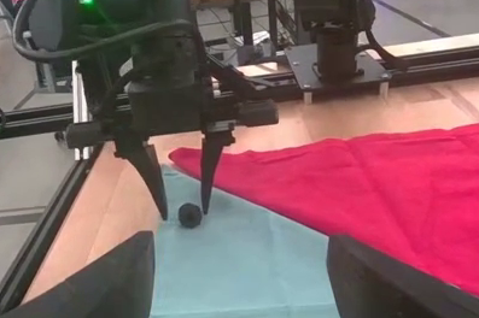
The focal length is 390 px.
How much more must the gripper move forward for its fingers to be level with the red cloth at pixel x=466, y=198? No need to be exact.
224 millimetres from the fingertips.

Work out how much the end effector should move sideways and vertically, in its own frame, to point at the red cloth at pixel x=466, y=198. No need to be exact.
It's 216 millimetres right and 72 millimetres down in the gripper's frame.

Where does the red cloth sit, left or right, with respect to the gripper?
Right!

